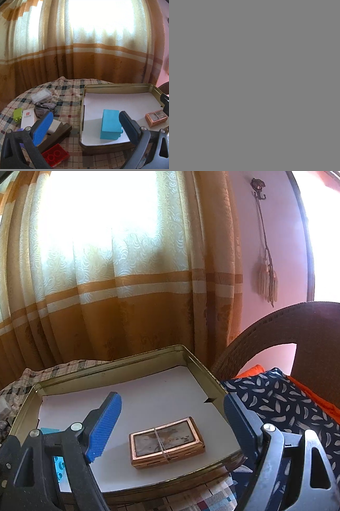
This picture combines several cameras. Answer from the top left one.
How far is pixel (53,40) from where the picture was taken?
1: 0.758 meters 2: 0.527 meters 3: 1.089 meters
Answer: 2
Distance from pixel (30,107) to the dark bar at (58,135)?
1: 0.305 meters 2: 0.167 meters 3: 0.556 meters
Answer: 2
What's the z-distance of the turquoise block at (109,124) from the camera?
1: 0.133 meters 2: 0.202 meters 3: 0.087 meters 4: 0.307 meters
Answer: 1
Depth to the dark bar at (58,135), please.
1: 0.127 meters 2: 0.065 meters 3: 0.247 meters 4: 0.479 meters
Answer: 1
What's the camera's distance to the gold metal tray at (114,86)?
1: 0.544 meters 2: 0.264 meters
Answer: 2
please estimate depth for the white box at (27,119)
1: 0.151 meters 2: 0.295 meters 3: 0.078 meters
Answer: 1
